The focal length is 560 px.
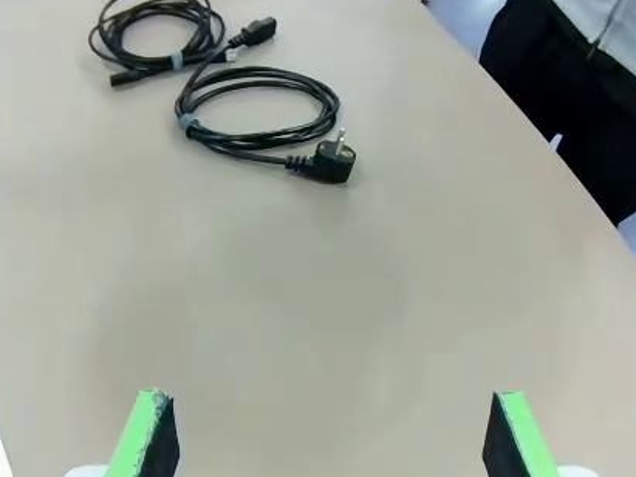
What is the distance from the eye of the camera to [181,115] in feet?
1.688

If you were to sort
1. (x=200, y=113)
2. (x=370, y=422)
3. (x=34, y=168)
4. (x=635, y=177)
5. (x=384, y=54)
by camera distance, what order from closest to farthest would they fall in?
(x=370, y=422), (x=34, y=168), (x=200, y=113), (x=384, y=54), (x=635, y=177)

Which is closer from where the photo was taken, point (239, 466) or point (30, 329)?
point (239, 466)

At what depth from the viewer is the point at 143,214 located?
475 millimetres

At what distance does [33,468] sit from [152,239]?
213 millimetres

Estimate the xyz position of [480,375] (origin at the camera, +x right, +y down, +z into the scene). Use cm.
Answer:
(13.3, 11.1, 43.6)

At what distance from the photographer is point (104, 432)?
374mm

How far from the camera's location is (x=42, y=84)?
544mm

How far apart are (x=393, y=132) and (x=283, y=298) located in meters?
0.218

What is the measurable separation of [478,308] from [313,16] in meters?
0.403

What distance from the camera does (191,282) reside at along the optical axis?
0.446 meters

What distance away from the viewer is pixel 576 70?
2.437ft

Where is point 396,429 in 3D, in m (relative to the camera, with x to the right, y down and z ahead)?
(0.060, 0.144, 0.404)

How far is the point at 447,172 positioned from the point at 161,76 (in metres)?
0.313

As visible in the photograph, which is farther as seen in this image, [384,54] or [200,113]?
[384,54]

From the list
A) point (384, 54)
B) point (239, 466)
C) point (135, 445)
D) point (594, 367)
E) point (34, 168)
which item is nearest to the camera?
point (135, 445)

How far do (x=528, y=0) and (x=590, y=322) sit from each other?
53.2 centimetres

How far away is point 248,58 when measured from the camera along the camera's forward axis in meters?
0.595

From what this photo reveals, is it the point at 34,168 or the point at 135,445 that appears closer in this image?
the point at 135,445

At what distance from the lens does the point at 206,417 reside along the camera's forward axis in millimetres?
392

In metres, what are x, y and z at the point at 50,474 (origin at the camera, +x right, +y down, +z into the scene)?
(-0.195, 0.170, 0.350)

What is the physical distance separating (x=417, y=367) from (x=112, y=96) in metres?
0.400

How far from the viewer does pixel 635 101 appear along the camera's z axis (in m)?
0.692
